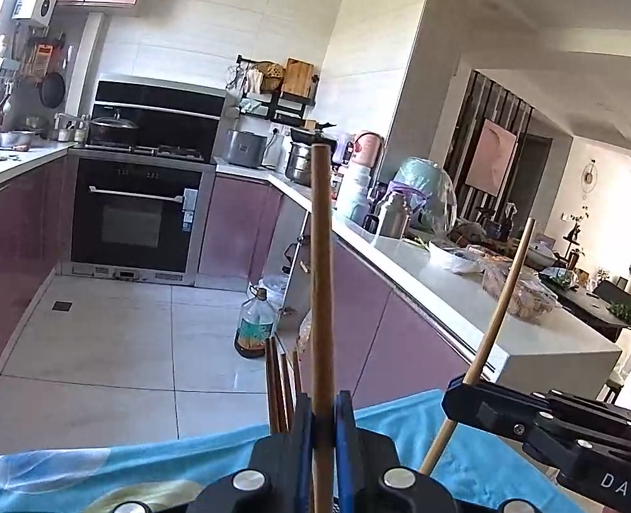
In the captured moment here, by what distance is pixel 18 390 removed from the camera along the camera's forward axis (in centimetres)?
110.8

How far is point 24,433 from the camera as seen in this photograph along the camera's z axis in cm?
95.1

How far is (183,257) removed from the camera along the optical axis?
7.565ft

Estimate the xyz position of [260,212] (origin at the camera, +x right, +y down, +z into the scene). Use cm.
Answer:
(-33.8, -27.3, 235.9)

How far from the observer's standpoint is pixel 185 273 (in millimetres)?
2349

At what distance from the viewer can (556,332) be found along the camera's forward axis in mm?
825

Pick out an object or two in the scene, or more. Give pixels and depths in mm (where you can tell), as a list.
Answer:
- wooden chopstick (321, 276)
- cluttered counter (440, 276)
- oven (134, 213): 2106 mm
- oil bottle (254, 327): 1787 mm
- slanted chopstick (500, 308)

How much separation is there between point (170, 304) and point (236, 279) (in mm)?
496

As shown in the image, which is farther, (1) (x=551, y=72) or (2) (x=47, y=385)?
(1) (x=551, y=72)

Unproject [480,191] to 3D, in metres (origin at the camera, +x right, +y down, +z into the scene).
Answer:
(1.657, -0.692, 3.653)

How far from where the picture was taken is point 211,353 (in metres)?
1.796

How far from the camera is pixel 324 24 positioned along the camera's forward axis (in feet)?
8.458

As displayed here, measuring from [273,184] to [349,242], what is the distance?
1145mm

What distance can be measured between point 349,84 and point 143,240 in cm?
155.4

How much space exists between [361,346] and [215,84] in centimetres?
219.3

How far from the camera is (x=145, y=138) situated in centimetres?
229.9

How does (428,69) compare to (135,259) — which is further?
(135,259)

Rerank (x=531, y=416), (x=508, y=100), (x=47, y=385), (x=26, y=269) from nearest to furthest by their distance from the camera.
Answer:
(x=531, y=416)
(x=47, y=385)
(x=26, y=269)
(x=508, y=100)
